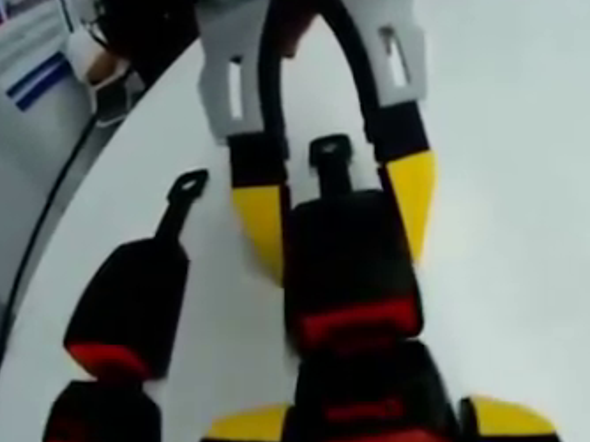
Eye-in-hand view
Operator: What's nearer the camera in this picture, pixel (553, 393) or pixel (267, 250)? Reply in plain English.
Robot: Pixel (553, 393).
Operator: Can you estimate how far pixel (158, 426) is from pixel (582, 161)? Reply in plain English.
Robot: That's roughly 28.1 cm.
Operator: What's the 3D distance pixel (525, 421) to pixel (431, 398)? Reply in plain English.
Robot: Roughly 3.0 cm.
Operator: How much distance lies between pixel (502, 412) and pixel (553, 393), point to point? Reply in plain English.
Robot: 4.9 cm or so.
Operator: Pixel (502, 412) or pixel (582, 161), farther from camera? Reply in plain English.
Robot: My answer is pixel (582, 161).
